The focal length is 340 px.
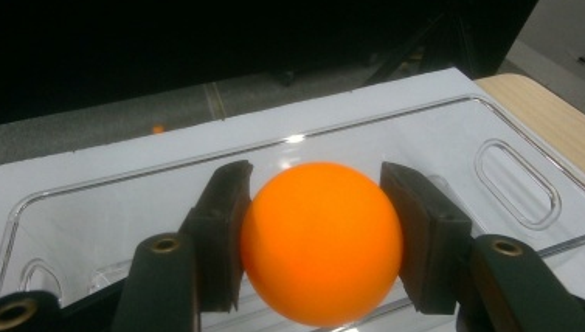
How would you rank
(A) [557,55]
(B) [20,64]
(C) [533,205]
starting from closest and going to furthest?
(C) [533,205]
(B) [20,64]
(A) [557,55]

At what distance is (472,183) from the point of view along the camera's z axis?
0.760ft

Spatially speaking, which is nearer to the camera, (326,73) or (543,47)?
(326,73)

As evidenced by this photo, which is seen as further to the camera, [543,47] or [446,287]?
[543,47]

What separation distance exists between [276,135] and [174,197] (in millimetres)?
125

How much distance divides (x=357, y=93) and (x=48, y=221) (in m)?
0.265

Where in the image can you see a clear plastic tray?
[514,177]

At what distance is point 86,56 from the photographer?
0.946 meters

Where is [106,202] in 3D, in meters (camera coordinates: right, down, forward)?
(-0.094, 0.018, 0.167)

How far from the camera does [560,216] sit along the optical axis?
17.4 centimetres

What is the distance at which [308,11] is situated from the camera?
3.485ft

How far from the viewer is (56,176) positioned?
25.0cm

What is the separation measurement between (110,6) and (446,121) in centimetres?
94.3

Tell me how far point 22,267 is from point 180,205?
7.4 cm

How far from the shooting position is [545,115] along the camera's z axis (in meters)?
0.339

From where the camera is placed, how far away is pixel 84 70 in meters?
0.979

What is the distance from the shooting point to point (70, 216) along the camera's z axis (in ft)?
0.541

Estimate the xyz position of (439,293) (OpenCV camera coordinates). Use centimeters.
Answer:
(3.2, 2.8, 7.4)

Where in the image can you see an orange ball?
[321,241]
